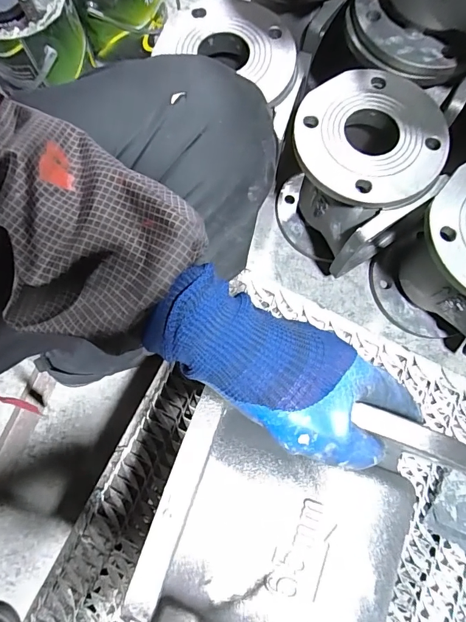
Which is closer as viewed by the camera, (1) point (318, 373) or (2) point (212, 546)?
(1) point (318, 373)

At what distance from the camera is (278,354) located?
0.20 metres

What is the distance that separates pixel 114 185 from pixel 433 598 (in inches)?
17.03

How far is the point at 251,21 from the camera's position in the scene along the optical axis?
0.51m

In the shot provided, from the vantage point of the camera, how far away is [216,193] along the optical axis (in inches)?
9.94

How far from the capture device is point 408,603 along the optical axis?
35.8cm

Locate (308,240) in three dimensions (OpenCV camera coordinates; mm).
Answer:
(120, -112, 631)

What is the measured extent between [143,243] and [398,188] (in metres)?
0.36

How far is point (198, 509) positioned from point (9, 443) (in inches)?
16.98

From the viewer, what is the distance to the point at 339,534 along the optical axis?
23.1cm

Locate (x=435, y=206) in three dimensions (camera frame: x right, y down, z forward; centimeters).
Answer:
(22.8, -11.8, 44.8)

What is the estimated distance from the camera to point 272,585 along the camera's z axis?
22.7cm

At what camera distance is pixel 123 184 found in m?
0.20

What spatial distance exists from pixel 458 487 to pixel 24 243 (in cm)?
40.7

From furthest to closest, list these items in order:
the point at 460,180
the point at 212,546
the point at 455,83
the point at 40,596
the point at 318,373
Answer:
the point at 455,83
the point at 460,180
the point at 40,596
the point at 212,546
the point at 318,373

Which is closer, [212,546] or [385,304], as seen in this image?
[212,546]

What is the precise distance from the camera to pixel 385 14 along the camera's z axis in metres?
0.48

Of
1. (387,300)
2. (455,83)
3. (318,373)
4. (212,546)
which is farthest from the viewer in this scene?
(387,300)

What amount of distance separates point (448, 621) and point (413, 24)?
2.010 feet

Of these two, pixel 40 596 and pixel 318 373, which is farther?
pixel 40 596

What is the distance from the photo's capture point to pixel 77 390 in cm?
59.9

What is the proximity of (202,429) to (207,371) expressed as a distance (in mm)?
60

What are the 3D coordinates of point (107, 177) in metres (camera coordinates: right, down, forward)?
(-0.064, -0.068, 0.203)
